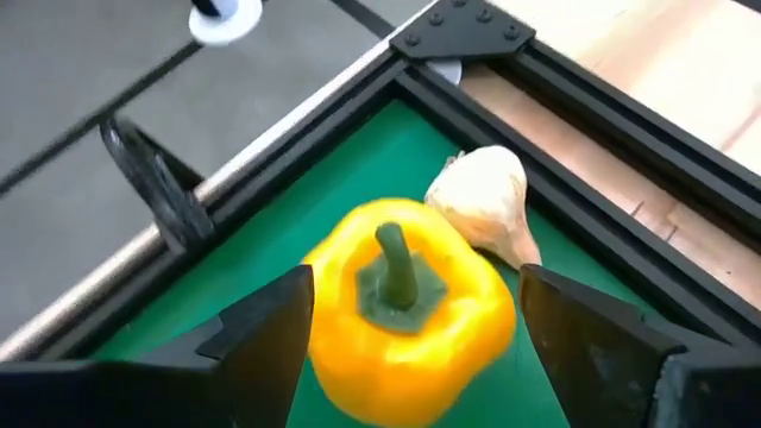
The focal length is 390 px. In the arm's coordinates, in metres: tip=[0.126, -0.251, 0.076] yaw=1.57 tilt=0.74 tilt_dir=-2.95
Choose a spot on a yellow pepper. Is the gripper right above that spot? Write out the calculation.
Yellow pepper: at (412, 312)
Spot straight below the gripper: (429, 289)
Offset right in the picture ≈ -0.006 m
Offset up in the picture ≈ -0.007 m
Picture right, in the arm's axes = (cos(yaw), sin(yaw)) = (cos(1.57), sin(1.57)) = (0.001, 1.000)
Picture up, in the arm's axes = (-sin(yaw), cos(yaw)) = (-1.000, 0.001)
Move = offset right · picture right + offset up · picture up = -0.006 · (0.001, 1.000) + (-0.007) · (-1.000, 0.001) = (0.007, -0.006) m
Goal = tip + move = (0.126, -0.251) + (0.007, -0.006) = (0.133, -0.257) m
Length of the move = √(0.007² + (-0.006)²) = 0.009 m
Lined up (within 0.02 m)? 0.009 < 0.02, so yes
